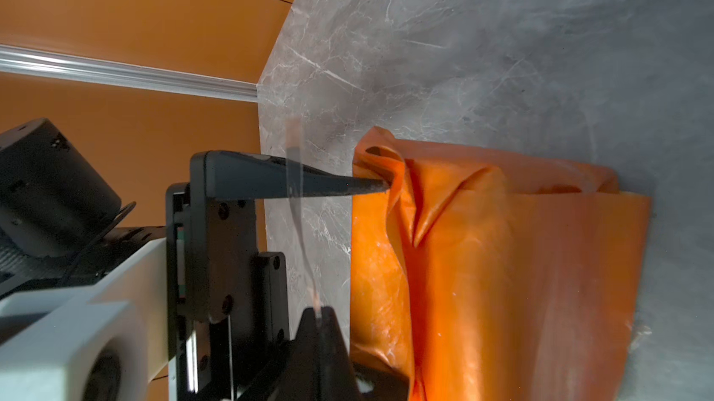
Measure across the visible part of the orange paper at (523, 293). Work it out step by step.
True span: about 14.9 cm
Opposite edges: (351, 267), (634, 310)
Span in pixels = sqrt((634 - 351)^2 + (310 - 267)^2) = 286 px
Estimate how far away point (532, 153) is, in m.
0.202
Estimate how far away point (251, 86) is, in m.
0.932
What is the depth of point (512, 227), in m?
0.101
